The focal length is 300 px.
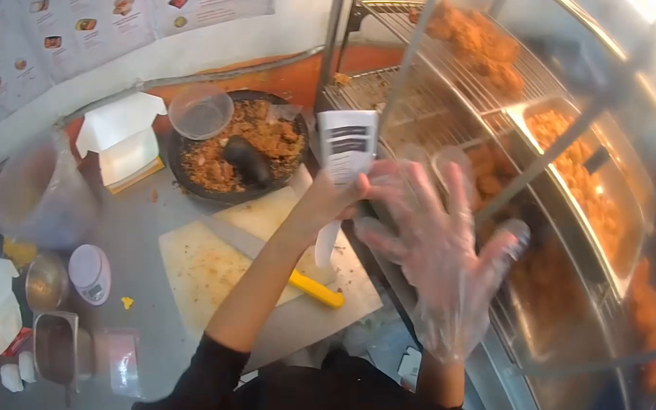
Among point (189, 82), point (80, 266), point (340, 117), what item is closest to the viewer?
point (340, 117)

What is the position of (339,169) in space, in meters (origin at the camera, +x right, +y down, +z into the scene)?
(0.013, -0.040, 0.330)

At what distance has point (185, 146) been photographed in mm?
691

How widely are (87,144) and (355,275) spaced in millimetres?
801

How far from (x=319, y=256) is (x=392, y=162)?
0.457ft

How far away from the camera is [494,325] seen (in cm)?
44.9

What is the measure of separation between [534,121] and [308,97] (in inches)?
28.00

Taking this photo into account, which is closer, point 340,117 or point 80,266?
point 340,117

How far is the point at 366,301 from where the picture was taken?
2.058 ft

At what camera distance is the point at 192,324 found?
533mm

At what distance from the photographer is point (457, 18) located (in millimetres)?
471

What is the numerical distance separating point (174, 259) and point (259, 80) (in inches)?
21.76

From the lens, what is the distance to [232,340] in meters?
0.351

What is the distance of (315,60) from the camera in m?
0.827

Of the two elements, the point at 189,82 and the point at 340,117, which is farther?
the point at 189,82

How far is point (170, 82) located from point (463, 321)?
0.818 m

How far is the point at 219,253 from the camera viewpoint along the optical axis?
61.5 centimetres

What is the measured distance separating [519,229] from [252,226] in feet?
1.756

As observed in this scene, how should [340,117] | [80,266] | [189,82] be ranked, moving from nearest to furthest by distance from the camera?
[340,117], [80,266], [189,82]

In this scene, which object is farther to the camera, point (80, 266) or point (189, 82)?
point (189, 82)

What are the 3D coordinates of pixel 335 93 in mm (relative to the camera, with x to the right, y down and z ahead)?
(19, -278, 701)

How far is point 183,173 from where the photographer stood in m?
0.647

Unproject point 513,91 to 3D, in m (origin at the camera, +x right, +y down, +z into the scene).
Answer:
(0.339, -0.211, 0.434)
